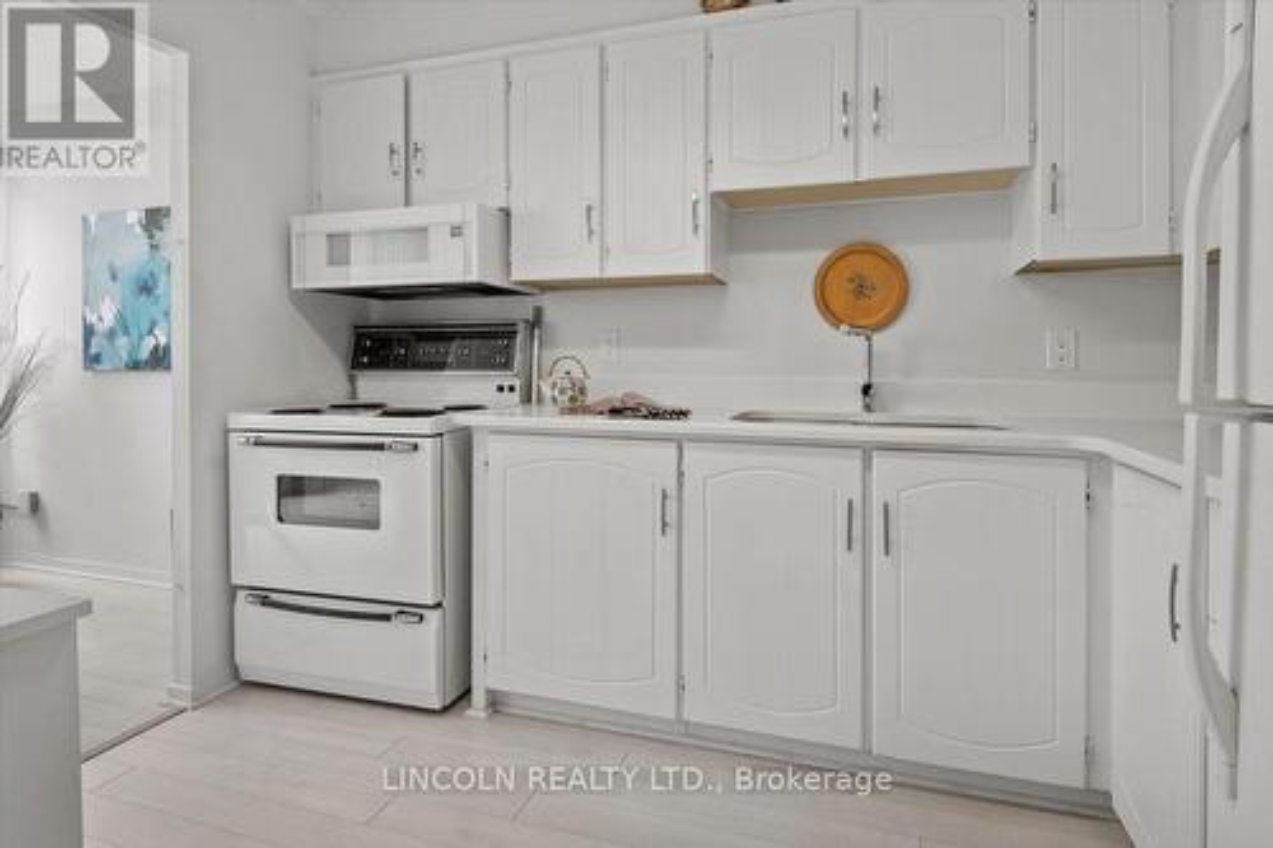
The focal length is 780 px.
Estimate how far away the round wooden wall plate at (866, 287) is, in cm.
255.9
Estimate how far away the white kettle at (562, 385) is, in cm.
275.4
